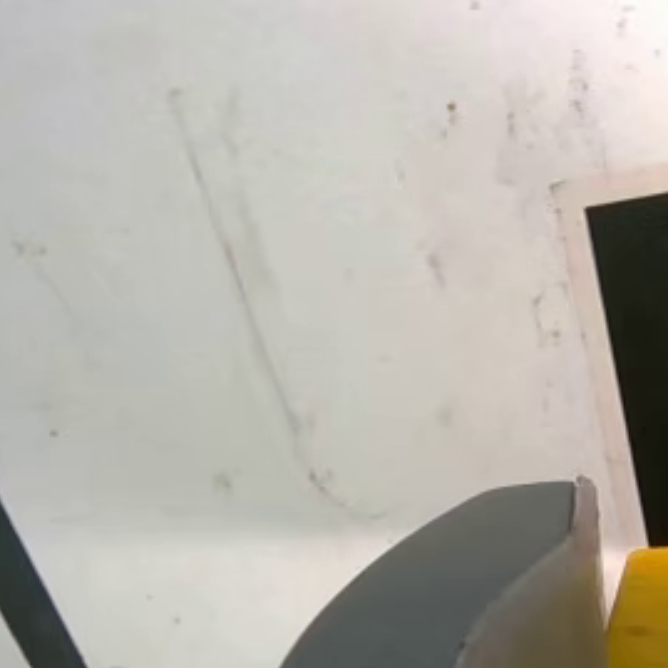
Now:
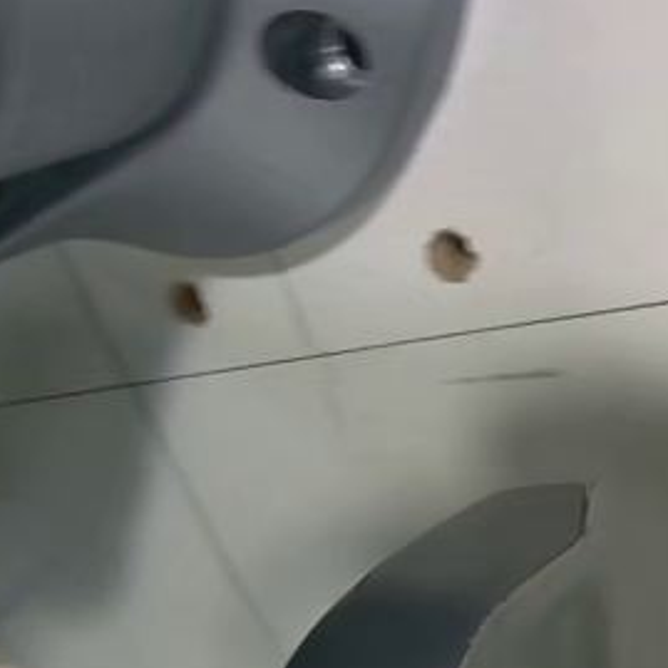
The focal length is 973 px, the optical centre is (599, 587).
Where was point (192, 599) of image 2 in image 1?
out of view
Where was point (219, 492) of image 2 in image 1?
out of view
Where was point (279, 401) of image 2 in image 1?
out of view
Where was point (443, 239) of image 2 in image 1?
out of view
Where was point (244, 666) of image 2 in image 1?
out of view
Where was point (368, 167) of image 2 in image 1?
out of view
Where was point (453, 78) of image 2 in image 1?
out of view
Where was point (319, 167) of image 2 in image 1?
out of view
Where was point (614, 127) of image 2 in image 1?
out of view
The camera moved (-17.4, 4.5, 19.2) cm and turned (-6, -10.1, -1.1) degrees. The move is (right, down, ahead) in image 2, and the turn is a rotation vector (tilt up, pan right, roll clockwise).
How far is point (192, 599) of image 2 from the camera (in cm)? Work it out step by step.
In image 1: out of view, so can't triangulate
Estimated depth ≈ 23.3 cm
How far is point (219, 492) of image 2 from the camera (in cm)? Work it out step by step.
In image 1: out of view, so can't triangulate
Estimated depth ≈ 20.8 cm
